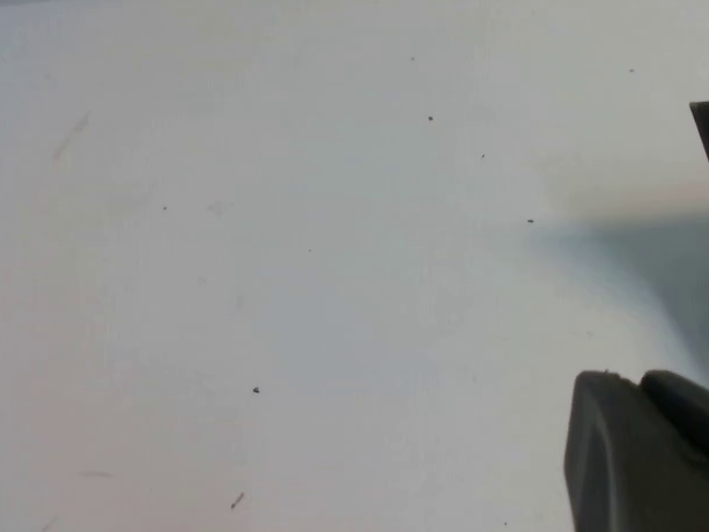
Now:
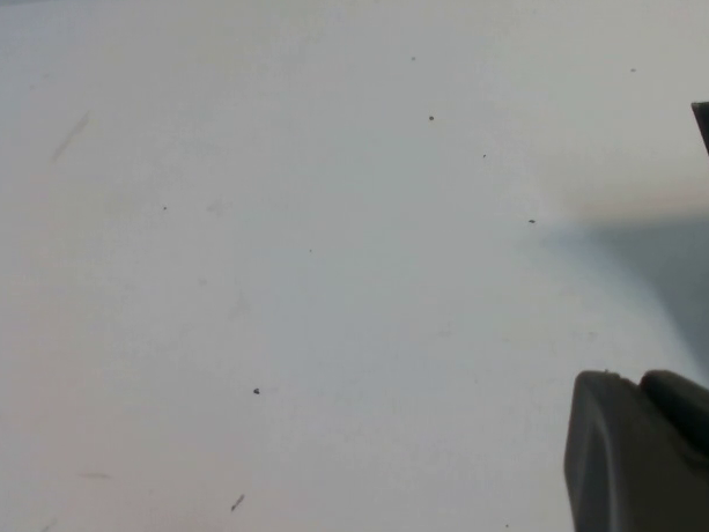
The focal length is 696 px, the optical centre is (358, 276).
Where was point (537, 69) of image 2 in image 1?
[565, 39]
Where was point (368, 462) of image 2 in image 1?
[414, 447]
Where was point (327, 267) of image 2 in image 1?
[362, 255]
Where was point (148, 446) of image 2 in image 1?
[196, 443]
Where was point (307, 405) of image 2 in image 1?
[349, 394]
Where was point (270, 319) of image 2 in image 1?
[308, 311]
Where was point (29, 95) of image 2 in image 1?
[60, 105]
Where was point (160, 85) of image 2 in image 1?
[186, 85]
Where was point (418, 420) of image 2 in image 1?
[462, 403]
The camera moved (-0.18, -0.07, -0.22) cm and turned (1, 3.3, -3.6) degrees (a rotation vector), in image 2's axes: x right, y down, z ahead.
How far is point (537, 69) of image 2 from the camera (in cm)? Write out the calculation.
Match in image 1: (565, 39)
Lens distortion: small
Without the rotation = (565, 39) rotated by (-1, -3.3, 3.6) degrees = (535, 68)
Shift in x = 535 − 537 = -2 px, too small to triangulate
Estimated depth ≈ 42.6 cm
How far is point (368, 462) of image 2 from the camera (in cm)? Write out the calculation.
Match in image 1: (414, 447)
Lens distortion: small
Without the rotation = (414, 447) rotated by (-1, -3.3, 3.6) degrees = (363, 461)
Shift in x = 363 − 368 = -5 px, too small to triangulate
Estimated depth ≈ 24.7 cm
